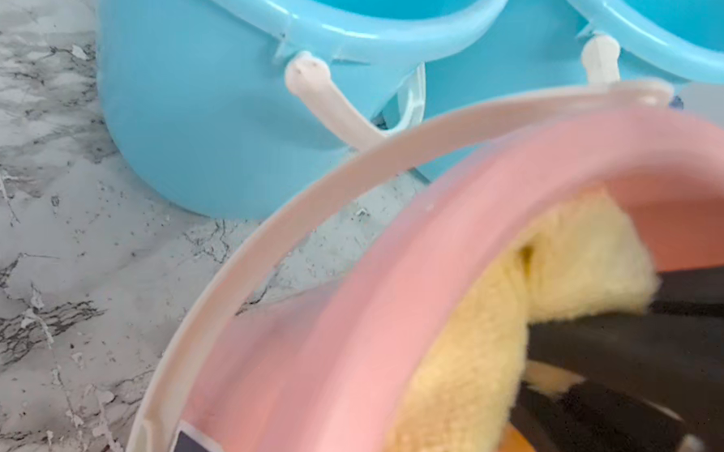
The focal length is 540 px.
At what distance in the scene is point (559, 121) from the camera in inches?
4.19

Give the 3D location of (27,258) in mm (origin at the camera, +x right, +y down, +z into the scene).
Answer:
(-194, 16, 289)

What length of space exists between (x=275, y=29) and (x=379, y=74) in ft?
0.20

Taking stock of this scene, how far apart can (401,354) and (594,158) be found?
0.166 ft

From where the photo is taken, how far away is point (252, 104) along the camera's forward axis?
0.868 feet

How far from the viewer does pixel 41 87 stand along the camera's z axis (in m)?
0.35

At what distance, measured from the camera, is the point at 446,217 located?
0.09 metres

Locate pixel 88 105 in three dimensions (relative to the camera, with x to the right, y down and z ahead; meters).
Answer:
(-0.185, -0.076, 0.358)

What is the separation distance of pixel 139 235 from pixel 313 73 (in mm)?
171

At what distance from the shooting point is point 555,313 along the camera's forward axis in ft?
0.41

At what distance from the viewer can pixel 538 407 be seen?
14.9cm

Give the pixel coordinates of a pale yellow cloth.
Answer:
[447, 441]

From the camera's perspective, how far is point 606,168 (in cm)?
10.7

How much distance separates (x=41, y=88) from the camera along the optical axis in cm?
34.7

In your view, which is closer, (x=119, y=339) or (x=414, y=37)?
(x=414, y=37)

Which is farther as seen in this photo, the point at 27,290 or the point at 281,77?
the point at 27,290

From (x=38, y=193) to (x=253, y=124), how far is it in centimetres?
14.8

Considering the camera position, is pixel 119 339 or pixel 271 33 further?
pixel 119 339
